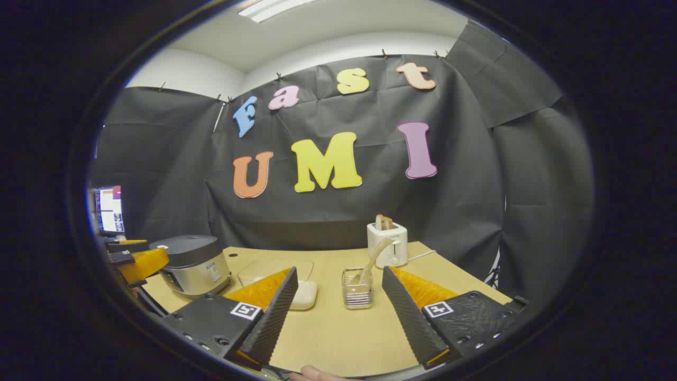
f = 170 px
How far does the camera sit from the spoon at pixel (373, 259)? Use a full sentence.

From where the picture was taken, the spoon at pixel (373, 259) is about 0.428 metres away.

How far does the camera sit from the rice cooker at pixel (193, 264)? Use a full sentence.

From where the picture was taken, the rice cooker at pixel (193, 264) is about 0.300 metres away.

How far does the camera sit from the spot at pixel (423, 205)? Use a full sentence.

From where the picture was taken, the spot at pixel (423, 205) is about 0.767 metres away.

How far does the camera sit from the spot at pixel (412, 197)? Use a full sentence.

From where the picture was taken, the spot at pixel (412, 197) is about 0.770 metres away.

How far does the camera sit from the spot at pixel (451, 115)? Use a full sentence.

From where the picture was taken, the spot at pixel (451, 115) is about 0.645 metres away.

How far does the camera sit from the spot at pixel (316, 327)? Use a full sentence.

From where the picture was taken, the spot at pixel (316, 327) is about 0.288 metres away.

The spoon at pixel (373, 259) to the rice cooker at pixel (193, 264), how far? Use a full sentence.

From the spoon at pixel (373, 259) to the rice cooker at pixel (193, 264) it is 0.472 metres.

